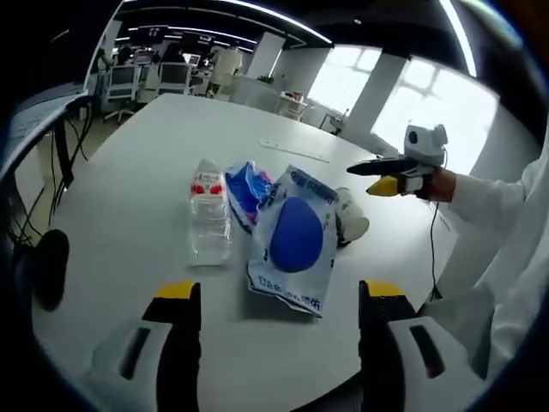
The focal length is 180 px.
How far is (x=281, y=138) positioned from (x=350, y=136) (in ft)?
9.301

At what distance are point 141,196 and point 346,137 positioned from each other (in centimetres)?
341.9

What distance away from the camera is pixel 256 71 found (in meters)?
4.477

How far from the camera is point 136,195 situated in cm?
21.3

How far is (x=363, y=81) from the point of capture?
2.687 m

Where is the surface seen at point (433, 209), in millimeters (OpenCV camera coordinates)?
(1332, 37, 1156)

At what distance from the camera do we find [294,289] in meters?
0.198

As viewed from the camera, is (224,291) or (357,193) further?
(357,193)

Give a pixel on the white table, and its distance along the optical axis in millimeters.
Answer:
[154,137], 348 millimeters

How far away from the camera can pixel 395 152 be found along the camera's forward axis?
7.350 feet

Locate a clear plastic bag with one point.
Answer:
(296, 245)

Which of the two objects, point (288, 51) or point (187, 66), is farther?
point (288, 51)

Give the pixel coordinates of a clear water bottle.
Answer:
(210,215)

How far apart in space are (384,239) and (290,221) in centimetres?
30.1

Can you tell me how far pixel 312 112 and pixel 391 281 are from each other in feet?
13.679

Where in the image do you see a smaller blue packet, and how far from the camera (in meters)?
(244, 190), 0.309 meters

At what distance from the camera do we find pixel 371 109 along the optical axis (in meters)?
2.544

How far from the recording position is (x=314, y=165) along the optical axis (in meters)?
0.574

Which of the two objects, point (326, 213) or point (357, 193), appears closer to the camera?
point (326, 213)

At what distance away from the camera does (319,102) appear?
3.734 metres

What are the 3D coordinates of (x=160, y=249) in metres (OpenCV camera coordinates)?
(-0.142, 0.053, 0.177)
